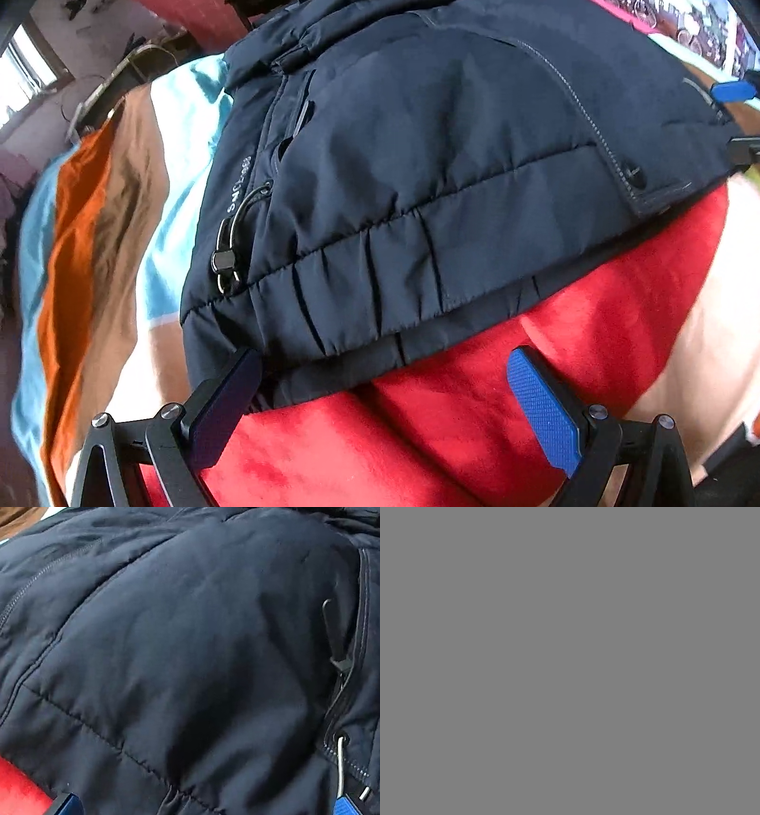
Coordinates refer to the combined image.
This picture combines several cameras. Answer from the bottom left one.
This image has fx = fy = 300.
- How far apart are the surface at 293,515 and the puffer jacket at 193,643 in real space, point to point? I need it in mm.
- 169 mm.
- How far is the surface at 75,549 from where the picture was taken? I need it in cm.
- 19.7 cm.
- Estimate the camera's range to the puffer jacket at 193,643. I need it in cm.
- 13.8 cm.
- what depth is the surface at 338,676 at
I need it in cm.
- 15.2 cm.
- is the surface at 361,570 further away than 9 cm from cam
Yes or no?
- Yes.
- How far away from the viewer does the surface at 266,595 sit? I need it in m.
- 0.150 m.
